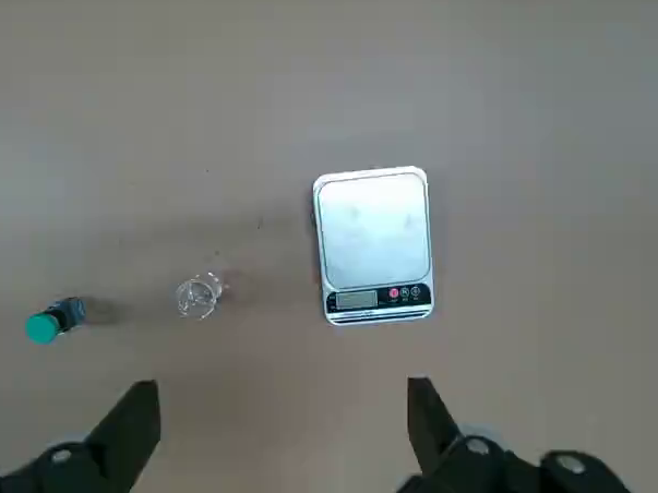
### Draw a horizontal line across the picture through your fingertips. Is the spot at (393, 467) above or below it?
below

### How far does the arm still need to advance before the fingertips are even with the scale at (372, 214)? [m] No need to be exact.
0.38

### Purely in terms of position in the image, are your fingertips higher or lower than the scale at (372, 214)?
lower

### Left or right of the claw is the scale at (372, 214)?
right

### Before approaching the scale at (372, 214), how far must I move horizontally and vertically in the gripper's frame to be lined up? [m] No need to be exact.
0.09 right; 0.03 up

